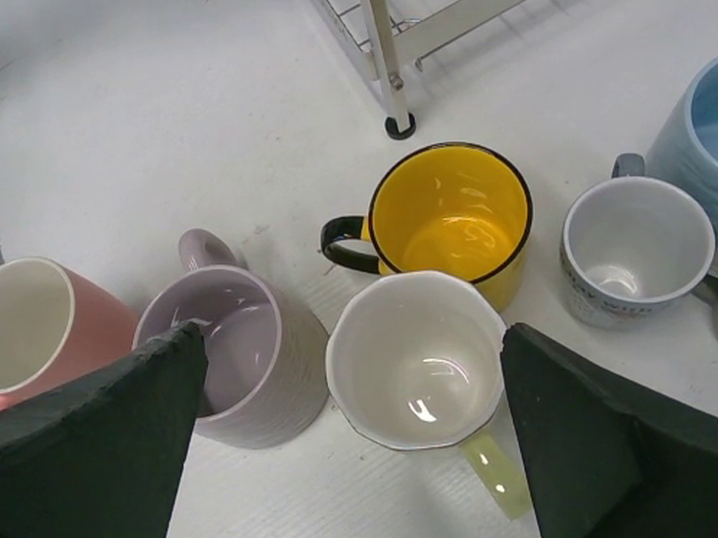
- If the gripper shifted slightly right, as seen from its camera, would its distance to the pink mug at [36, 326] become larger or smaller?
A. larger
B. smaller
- A
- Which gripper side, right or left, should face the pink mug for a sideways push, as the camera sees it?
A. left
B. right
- A
